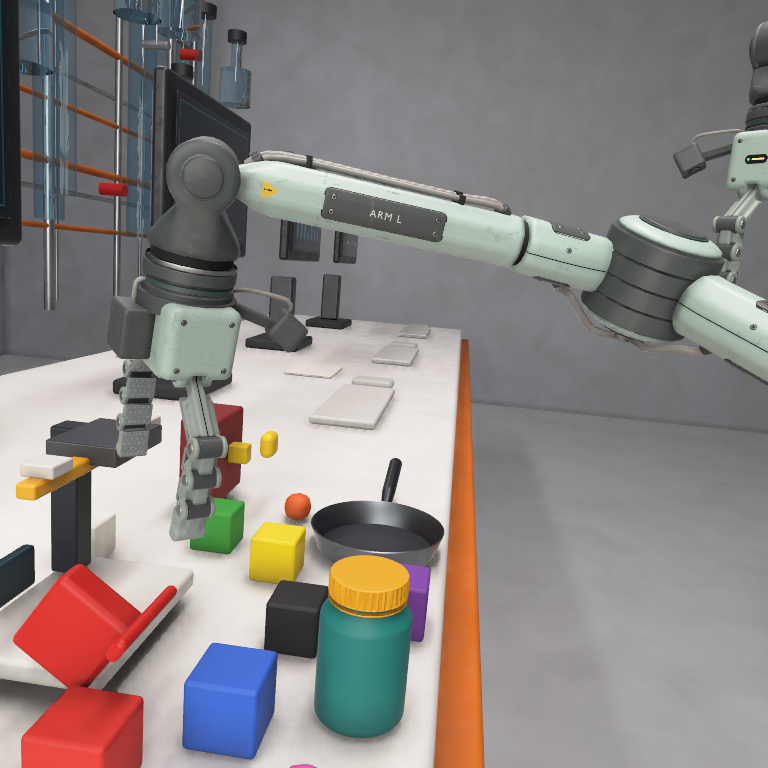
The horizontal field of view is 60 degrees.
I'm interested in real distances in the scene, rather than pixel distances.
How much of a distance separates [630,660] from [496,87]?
4.789m

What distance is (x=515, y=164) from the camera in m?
5.625

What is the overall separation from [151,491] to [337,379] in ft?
3.850

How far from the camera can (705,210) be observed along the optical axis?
18.068 feet

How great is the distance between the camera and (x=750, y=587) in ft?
8.890

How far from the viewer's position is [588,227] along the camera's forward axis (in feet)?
18.502

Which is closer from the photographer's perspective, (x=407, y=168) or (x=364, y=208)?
(x=364, y=208)

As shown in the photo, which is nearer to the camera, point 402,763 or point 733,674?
point 402,763

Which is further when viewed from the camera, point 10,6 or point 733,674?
point 733,674

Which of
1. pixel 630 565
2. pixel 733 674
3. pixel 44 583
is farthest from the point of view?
pixel 630 565

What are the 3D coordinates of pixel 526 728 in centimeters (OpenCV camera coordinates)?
(37.5, 90.7, 175.6)

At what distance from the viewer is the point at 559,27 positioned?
17.747 ft

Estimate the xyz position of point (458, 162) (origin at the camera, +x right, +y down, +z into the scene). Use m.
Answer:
(0.634, -1.885, 5.678)

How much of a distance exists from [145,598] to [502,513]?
9.184ft

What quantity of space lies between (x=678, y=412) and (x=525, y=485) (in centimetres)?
270.3

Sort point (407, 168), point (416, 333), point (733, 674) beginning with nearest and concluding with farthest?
point (733, 674), point (416, 333), point (407, 168)

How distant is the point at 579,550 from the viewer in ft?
9.637

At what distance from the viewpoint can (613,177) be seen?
5.550 metres

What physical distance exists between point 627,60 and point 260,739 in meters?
6.020

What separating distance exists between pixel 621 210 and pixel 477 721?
18.226 ft

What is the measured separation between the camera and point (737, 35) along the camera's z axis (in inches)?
207.29

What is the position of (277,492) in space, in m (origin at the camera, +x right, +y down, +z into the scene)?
(-0.178, 0.181, 1.116)

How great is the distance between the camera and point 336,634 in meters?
0.543
